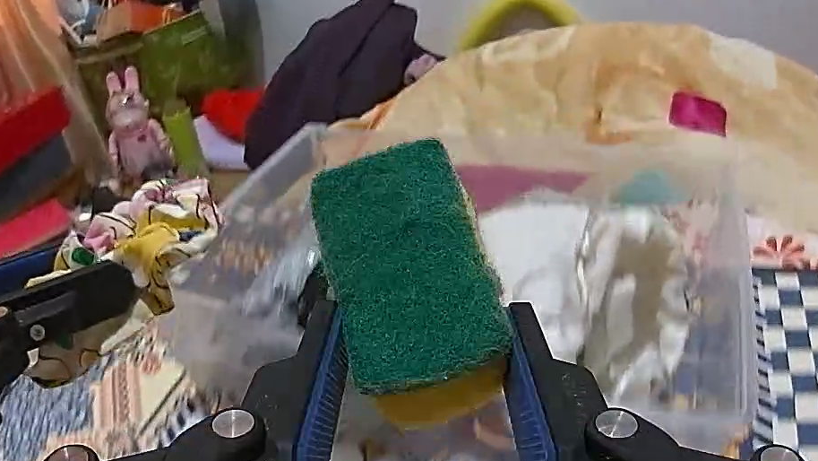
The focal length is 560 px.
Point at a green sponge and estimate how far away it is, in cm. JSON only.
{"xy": [411, 277], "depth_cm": 11.9}
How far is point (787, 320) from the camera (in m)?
0.244
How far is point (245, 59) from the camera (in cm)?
185.5
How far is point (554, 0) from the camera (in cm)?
149.5
